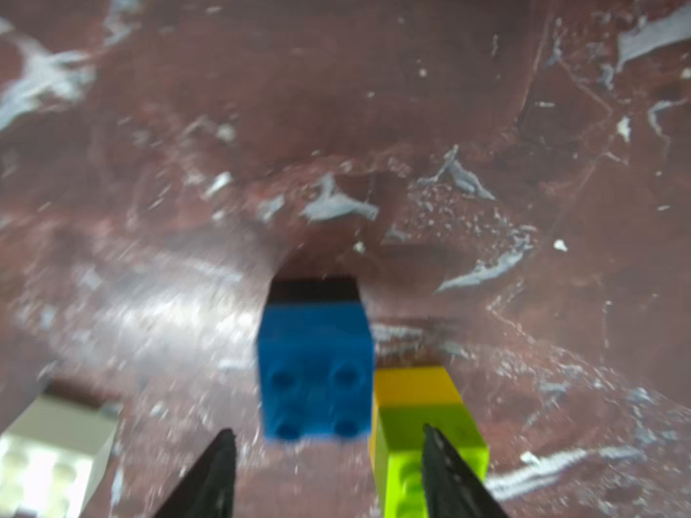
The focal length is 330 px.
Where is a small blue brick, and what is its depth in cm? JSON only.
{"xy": [314, 338], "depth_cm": 8.9}
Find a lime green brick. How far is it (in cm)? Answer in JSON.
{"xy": [399, 436], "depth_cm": 10.8}
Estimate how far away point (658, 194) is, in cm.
11.8
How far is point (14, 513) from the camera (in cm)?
15.4
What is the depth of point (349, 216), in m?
0.115
